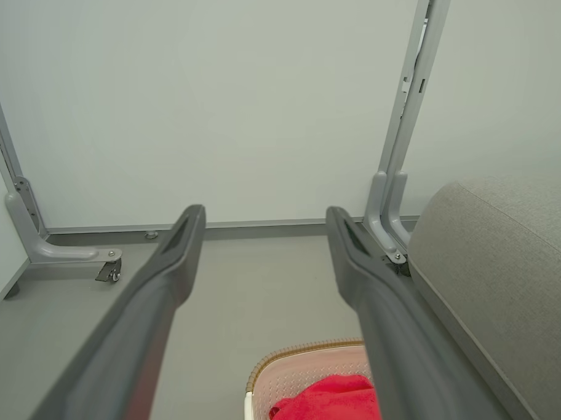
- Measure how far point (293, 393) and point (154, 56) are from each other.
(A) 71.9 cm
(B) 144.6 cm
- A
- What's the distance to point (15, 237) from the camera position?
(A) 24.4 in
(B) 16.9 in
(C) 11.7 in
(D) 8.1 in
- A
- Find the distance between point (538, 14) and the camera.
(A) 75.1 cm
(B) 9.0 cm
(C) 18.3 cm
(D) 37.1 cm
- A
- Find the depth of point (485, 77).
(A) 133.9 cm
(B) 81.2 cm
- B
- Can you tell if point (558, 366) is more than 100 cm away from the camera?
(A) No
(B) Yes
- A
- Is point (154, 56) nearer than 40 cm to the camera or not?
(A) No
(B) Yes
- A
